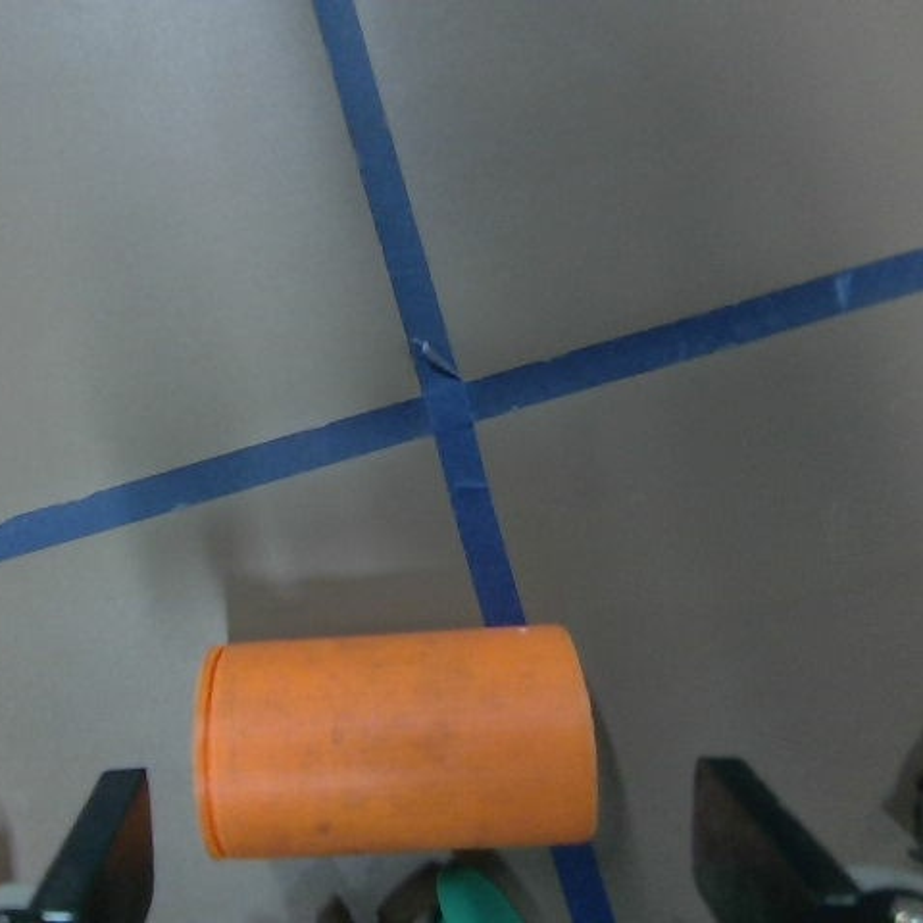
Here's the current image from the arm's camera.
Prompt: At what distance from the camera does the orange cylinder at (397, 741) appear? Answer in a sentence.
Response: I'd say 18 centimetres.

